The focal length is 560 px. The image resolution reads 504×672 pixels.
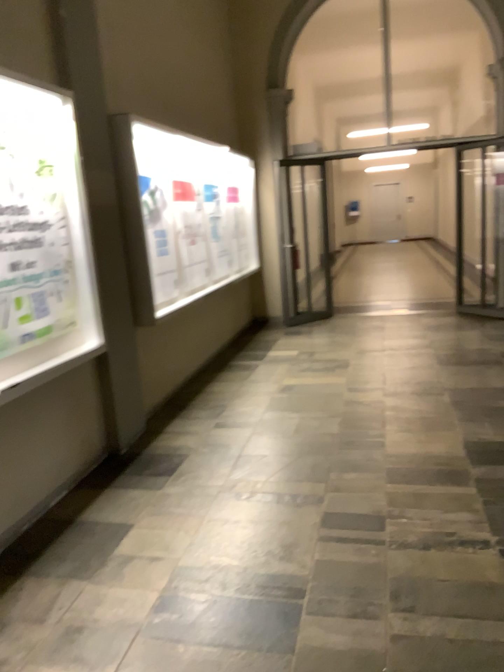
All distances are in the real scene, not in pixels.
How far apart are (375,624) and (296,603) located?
1.00ft

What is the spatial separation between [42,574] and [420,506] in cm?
179

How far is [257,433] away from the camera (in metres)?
3.93

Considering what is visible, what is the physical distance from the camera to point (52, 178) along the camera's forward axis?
308 centimetres

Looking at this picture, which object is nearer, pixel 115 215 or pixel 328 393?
pixel 115 215

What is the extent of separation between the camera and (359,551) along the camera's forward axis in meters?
2.46

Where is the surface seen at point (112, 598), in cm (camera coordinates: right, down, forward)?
(-55, 108, 226)

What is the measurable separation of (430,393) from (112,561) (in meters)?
2.83

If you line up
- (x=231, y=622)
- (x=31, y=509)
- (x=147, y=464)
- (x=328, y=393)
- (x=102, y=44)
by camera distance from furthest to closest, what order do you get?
1. (x=328, y=393)
2. (x=102, y=44)
3. (x=147, y=464)
4. (x=31, y=509)
5. (x=231, y=622)

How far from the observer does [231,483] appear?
320 cm

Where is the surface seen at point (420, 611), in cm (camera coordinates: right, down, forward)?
(62, 104, 207)

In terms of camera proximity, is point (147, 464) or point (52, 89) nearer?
point (52, 89)

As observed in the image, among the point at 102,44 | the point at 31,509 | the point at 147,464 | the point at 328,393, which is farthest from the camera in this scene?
the point at 328,393

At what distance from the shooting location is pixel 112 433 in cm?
371

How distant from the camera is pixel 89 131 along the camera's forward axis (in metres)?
3.38

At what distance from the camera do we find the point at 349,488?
3.03m

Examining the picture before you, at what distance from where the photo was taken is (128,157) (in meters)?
3.95

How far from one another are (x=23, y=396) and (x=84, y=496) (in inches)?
29.8

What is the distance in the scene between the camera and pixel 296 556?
2.46 meters

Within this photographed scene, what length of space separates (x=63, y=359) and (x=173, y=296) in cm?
206

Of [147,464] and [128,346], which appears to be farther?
[128,346]

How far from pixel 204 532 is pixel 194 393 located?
7.59 feet

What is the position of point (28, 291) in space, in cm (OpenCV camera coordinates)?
(-113, -19, 286)
